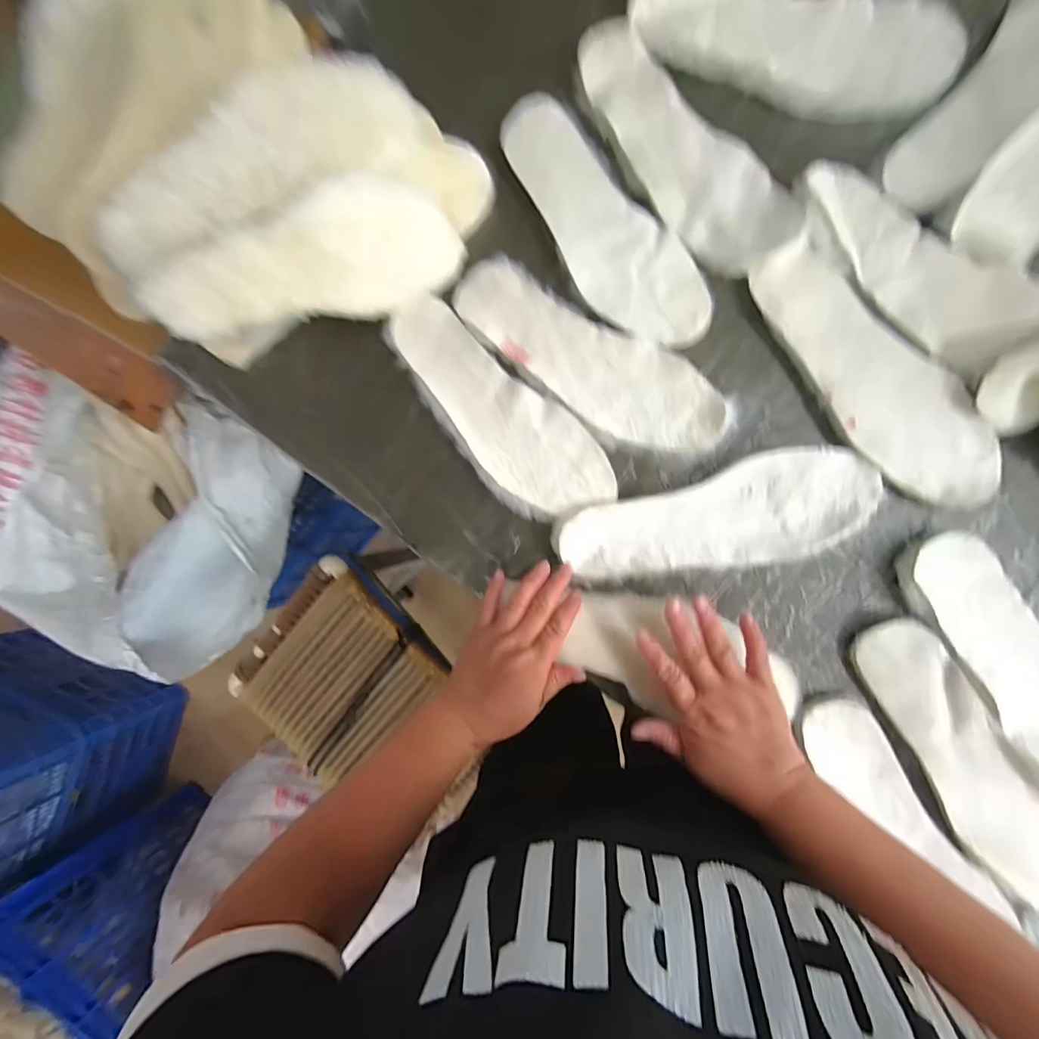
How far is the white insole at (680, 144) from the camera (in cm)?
40.8
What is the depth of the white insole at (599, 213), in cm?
41.6
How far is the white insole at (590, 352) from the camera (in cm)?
42.1
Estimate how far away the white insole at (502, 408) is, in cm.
43.1
